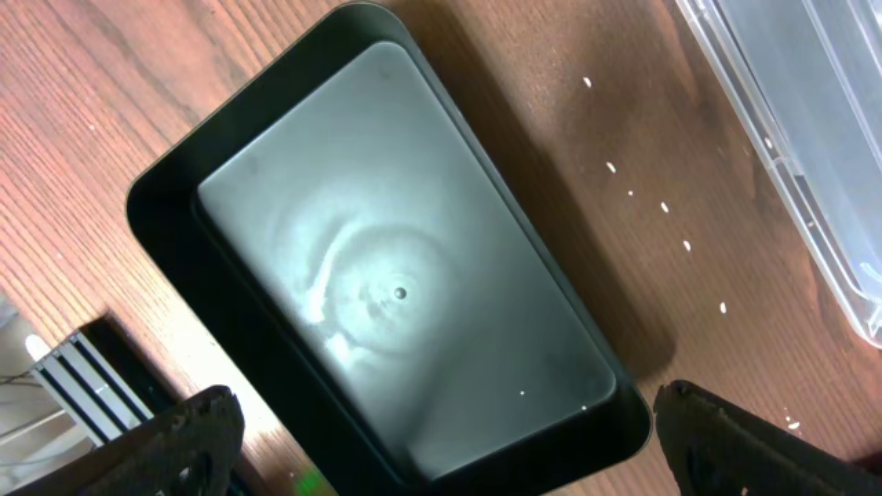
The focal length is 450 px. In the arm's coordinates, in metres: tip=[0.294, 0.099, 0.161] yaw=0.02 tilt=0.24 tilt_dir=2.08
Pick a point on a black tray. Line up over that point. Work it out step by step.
Black tray: pixel (332, 228)
Going straight down, the gripper lands at: (477, 237)
Error right in the picture ≈ -0.087 m
Error up in the picture ≈ 0.003 m
Picture right, in the arm's axes = (cos(yaw), sin(yaw)) = (cos(0.02), sin(0.02)) = (1.000, 0.020)
Picture up, in the arm's axes = (-sin(yaw), cos(yaw)) = (-0.020, 1.000)
Move = error right * picture right + error up * picture up = -0.087 * (1.000, 0.020) + 0.003 * (-0.020, 1.000) = (-0.087, 0.001) m
Target = tip + move = (0.294, 0.099) + (-0.087, 0.001) = (0.207, 0.100) m
Distance to move = sqrt((-0.087)^2 + 0.001^2) = 0.087 m
Lined up before moving (within 0.02 m)? 0.087 >= 0.02, so no
